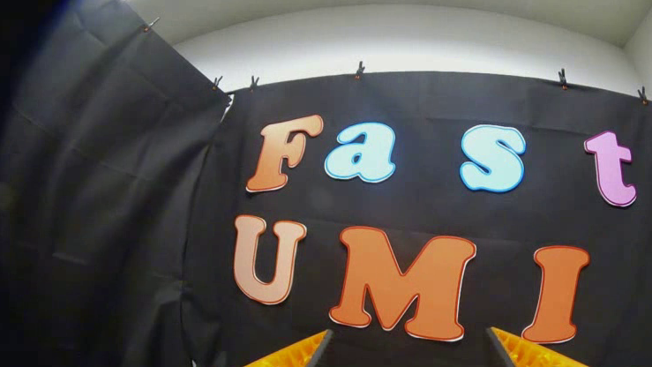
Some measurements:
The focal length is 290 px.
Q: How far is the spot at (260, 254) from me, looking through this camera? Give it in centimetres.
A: roughly 93.8 centimetres
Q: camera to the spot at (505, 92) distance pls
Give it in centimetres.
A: roughly 81.6 centimetres
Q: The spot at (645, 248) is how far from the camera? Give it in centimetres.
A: roughly 41.7 centimetres
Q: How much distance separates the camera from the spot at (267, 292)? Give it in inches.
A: roughly 34.2 inches
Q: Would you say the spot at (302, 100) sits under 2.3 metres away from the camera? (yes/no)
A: yes
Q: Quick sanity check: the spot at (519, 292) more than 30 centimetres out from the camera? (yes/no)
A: yes
